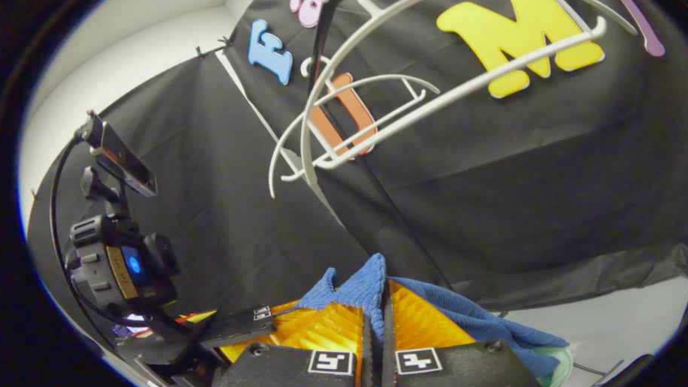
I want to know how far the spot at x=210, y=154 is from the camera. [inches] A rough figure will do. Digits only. 37
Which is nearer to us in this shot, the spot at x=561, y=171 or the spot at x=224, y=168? spot at x=561, y=171
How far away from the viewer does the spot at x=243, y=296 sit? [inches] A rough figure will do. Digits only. 38
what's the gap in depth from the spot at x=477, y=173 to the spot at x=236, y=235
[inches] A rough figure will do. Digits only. 17
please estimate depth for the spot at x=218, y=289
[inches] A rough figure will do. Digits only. 36
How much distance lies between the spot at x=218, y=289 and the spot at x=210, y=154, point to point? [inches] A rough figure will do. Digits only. 27
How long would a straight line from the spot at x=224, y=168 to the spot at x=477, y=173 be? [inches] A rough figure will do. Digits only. 38
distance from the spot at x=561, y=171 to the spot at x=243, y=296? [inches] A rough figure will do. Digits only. 52
